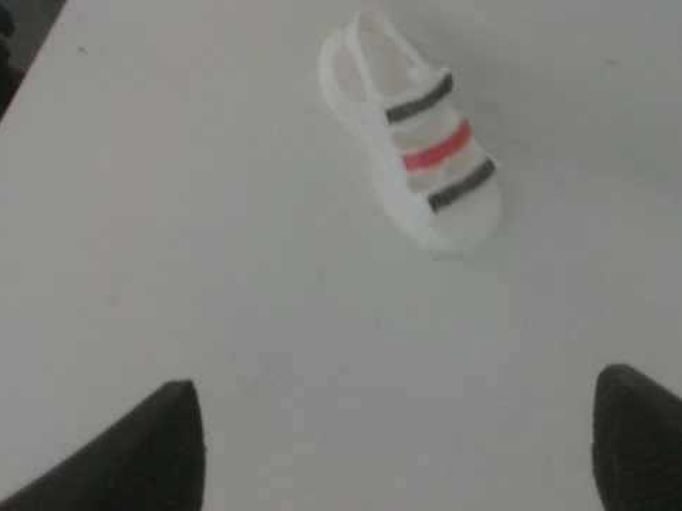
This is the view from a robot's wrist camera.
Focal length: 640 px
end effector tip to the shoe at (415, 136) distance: 20.9 centimeters
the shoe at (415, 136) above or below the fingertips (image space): above
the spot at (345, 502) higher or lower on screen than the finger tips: lower
